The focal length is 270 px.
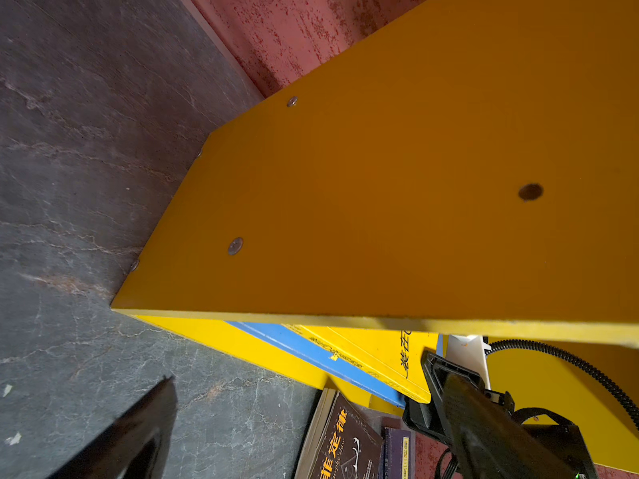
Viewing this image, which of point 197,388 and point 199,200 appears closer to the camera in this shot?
point 199,200

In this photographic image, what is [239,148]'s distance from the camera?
0.755 ft

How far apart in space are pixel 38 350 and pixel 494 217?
10.65 inches

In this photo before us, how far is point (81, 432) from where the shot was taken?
18.9 cm

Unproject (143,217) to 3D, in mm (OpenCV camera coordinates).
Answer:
(-161, -19, 240)

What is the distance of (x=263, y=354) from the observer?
331 mm

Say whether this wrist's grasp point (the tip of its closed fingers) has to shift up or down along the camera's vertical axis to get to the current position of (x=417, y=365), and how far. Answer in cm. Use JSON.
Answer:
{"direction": "down", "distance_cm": 6.0}

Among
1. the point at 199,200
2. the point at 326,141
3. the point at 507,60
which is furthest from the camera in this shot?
the point at 199,200

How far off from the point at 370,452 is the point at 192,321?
41.3 centimetres

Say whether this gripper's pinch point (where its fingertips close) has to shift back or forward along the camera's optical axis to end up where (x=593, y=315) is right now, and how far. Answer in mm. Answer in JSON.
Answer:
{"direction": "back", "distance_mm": 34}

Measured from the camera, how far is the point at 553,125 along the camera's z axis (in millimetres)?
86

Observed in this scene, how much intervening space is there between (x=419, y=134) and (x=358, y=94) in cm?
6.3

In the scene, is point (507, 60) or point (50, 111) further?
point (50, 111)

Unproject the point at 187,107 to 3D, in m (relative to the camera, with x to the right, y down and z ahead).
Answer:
(-0.145, -0.135, 0.290)

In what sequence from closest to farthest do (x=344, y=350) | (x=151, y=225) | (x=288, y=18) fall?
(x=344, y=350), (x=151, y=225), (x=288, y=18)

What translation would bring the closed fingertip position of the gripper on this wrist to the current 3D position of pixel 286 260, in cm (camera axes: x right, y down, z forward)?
(-1.1, -4.2, 2.8)

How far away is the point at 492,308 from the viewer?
70mm

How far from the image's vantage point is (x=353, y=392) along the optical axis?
1.613ft

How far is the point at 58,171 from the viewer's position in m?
0.20

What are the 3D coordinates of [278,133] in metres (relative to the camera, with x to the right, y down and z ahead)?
(-0.031, -0.074, 0.200)

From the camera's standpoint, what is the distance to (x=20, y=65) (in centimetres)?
18.3

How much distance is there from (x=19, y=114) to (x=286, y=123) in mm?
186

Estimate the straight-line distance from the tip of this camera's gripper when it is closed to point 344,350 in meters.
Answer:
0.09

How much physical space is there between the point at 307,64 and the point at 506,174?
36.1cm

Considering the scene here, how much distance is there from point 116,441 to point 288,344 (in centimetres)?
11.2

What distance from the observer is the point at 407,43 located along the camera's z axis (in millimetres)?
162

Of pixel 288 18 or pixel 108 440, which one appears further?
pixel 288 18
